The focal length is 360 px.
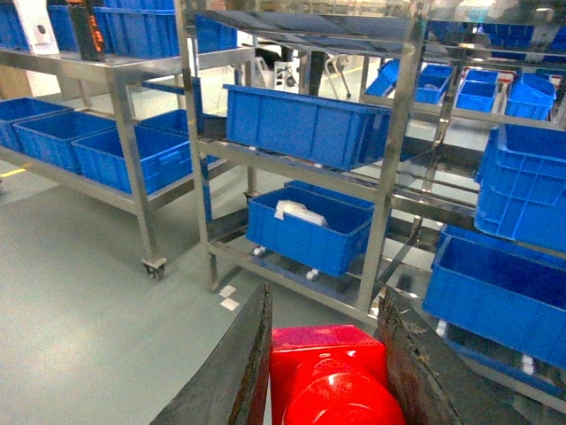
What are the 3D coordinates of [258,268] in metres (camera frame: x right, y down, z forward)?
(-0.105, 0.171, 1.285)

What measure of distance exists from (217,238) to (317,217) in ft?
1.432

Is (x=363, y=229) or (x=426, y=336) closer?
(x=426, y=336)

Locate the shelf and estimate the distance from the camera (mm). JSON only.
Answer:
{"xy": [389, 176], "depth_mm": 862}

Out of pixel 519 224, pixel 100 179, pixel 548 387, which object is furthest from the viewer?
pixel 100 179

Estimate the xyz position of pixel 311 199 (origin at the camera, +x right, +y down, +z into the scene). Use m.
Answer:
(0.106, -0.095, 1.567)

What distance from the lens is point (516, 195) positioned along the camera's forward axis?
0.634 metres

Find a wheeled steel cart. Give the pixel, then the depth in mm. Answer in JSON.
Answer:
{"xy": [124, 134], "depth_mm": 1244}

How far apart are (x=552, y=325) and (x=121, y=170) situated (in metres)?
1.530

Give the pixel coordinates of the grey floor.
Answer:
(88, 302)

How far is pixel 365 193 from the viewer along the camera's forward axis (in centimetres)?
91.0

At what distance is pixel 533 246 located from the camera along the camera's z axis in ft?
2.227

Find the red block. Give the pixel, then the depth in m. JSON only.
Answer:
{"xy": [331, 377], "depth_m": 0.075}

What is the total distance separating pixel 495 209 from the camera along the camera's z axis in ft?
2.186

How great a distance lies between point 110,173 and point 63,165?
1.156 ft

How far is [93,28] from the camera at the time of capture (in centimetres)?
124.2

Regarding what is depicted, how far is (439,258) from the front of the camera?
110.5 cm

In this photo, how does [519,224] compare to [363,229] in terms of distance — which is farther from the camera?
[363,229]

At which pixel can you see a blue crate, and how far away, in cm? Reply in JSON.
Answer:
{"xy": [302, 124], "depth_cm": 101.0}

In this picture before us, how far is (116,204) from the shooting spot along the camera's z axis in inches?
58.40

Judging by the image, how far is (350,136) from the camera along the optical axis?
37.41 inches

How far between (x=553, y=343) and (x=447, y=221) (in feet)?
1.584
